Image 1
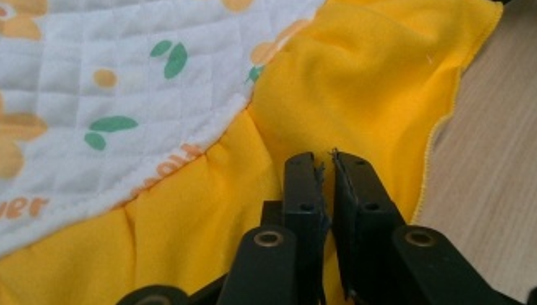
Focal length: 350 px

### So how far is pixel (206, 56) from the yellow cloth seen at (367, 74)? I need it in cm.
about 5.6 cm

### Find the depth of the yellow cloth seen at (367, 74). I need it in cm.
about 10.5 cm

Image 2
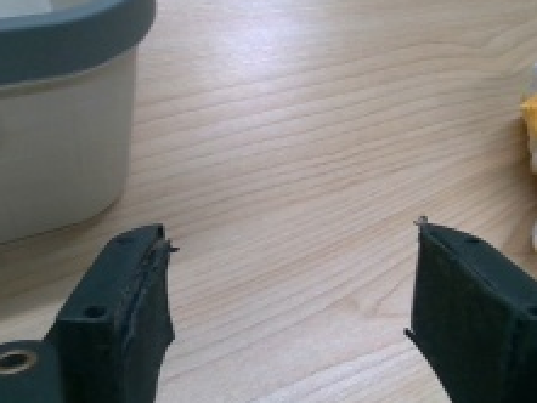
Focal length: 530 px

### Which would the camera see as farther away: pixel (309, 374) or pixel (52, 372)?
pixel (309, 374)

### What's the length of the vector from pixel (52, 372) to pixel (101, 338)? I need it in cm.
about 0.8 cm

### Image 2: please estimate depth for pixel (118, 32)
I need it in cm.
about 13.7 cm

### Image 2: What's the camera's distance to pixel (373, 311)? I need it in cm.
about 19.5 cm

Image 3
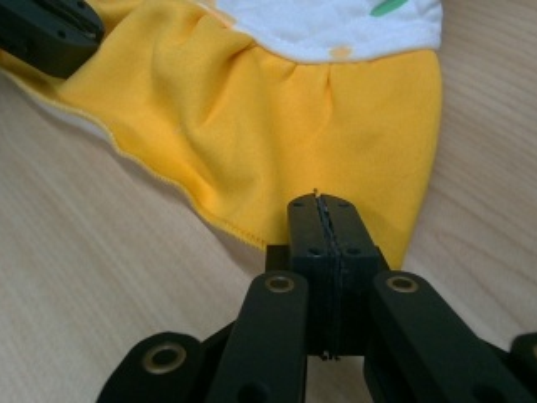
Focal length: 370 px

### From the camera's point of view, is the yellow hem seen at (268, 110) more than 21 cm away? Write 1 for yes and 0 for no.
0

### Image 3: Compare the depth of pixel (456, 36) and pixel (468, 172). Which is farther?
pixel (456, 36)

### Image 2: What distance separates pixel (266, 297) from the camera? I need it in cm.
about 19.0 cm

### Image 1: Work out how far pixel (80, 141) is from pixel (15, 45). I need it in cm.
about 6.1 cm

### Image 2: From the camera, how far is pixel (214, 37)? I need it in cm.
about 28.8 cm

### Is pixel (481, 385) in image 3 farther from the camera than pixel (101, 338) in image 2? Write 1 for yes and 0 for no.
0

